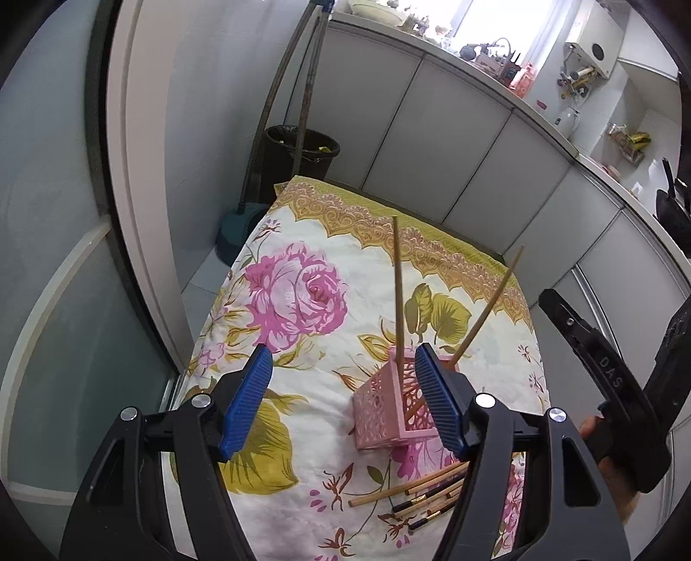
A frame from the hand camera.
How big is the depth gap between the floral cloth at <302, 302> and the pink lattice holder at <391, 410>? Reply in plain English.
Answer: The gap is 14.3 cm.
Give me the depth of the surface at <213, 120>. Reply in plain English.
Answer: It's about 43.1 cm away.
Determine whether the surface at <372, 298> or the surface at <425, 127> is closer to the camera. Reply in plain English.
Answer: The surface at <372, 298>, by the look of it.
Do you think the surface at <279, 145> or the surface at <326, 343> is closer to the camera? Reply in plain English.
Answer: The closer one is the surface at <326, 343>.
